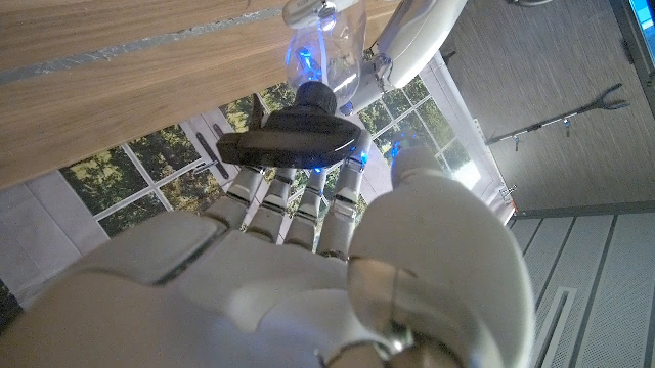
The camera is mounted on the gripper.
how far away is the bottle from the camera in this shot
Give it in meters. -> The distance between the lens and the bottle is 0.17 metres.
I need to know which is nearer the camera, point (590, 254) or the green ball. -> I can't spot any green ball.
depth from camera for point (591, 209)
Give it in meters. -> The range from the camera to point (591, 209) is 1.64 metres.
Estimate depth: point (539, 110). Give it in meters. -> The z-distance from the camera to point (539, 110) is 1.58 metres.
